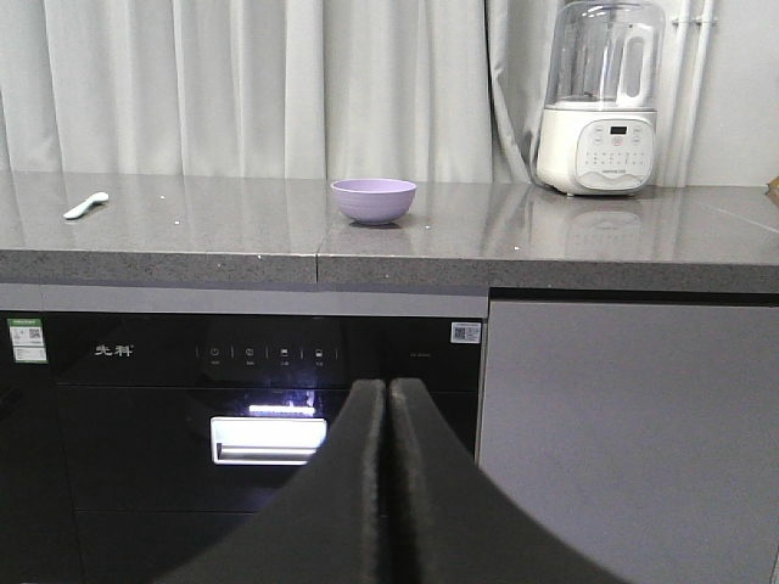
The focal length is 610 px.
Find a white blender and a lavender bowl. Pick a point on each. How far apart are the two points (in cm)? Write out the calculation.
White blender: at (597, 146), depth ≈ 115.9 cm
Lavender bowl: at (371, 201), depth ≈ 89.8 cm
Gap in the image plane ≈ 44.0 cm
Depth gap = 115.9 − 89.8 = 26.1 cm
Distance = √(gap in the image plane² + depth gap²) = √(44.0² + 26.1²) = 51.2 cm
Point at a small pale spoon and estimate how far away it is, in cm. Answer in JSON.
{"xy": [101, 197], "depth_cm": 106.1}
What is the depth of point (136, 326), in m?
0.829
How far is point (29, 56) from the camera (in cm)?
133.5
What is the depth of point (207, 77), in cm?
134.6
